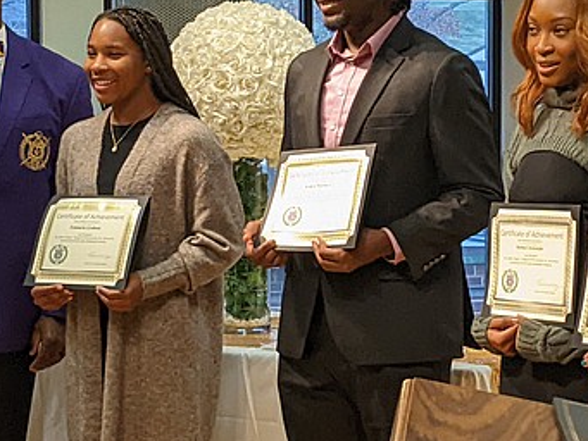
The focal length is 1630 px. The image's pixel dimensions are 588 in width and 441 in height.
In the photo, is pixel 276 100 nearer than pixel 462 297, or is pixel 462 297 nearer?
pixel 462 297

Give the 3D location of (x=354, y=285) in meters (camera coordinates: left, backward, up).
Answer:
(-0.11, -3.11, -0.12)

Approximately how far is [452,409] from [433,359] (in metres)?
1.57

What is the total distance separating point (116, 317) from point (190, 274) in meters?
0.19

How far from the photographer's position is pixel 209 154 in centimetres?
352

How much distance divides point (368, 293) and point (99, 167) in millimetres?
819

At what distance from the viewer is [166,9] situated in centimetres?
630

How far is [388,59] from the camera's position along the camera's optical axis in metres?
3.14

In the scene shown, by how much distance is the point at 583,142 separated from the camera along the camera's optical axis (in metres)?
2.87

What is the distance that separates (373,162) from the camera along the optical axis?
10.0 feet

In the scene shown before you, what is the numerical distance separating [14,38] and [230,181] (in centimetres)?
69

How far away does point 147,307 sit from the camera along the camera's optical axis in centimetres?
352

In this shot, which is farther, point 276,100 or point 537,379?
point 276,100

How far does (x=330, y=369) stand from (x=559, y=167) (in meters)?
0.63

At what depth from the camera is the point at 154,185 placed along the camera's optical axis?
3.53 meters

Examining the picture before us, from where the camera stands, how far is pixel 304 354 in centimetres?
321

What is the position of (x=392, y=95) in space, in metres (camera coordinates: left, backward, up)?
(-0.19, -3.11, 0.24)

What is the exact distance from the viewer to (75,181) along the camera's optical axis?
3.66 metres

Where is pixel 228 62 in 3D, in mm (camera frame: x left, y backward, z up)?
(154, -3878, 373)

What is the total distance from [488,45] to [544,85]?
20.3 feet

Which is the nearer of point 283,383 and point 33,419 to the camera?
point 283,383
